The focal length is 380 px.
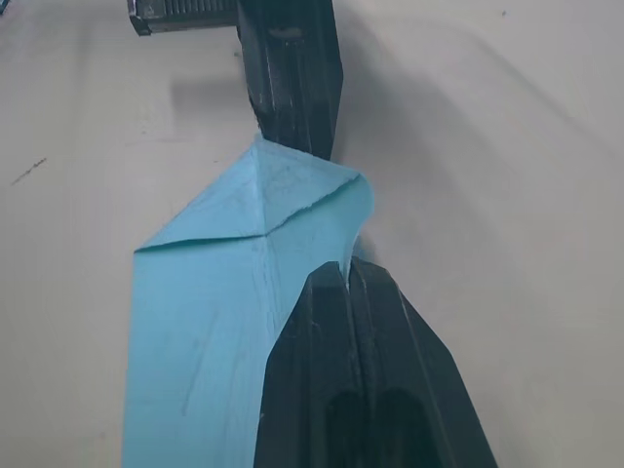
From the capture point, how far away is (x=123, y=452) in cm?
9.4

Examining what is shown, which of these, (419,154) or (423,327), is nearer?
(423,327)

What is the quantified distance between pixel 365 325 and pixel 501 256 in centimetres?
8.7

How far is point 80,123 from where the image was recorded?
0.556ft

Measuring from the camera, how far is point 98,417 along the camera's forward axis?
0.329 feet

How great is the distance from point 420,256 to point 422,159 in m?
0.049

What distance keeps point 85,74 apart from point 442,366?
20.9 centimetres

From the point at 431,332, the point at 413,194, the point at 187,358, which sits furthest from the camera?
the point at 413,194

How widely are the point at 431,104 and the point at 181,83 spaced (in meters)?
0.122

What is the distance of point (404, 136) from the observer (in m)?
0.167

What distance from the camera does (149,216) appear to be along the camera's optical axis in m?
0.142

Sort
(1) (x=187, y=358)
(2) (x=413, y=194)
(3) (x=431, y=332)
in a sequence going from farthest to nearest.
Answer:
(2) (x=413, y=194), (1) (x=187, y=358), (3) (x=431, y=332)

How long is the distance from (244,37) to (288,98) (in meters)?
0.028

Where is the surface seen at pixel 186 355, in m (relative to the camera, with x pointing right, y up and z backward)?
(-0.035, -0.034, -0.105)

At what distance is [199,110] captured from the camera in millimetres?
176

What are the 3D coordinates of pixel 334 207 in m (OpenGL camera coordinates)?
(0.008, 0.008, -0.126)

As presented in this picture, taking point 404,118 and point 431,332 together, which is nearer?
point 431,332

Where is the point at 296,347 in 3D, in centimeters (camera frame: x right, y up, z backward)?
(-0.3, -2.0, -6.6)

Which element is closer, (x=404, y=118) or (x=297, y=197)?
(x=297, y=197)

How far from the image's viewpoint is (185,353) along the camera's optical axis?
0.105 meters

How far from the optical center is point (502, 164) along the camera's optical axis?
0.525ft

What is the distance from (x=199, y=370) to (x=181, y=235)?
0.045m

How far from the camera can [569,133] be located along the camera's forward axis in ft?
0.570
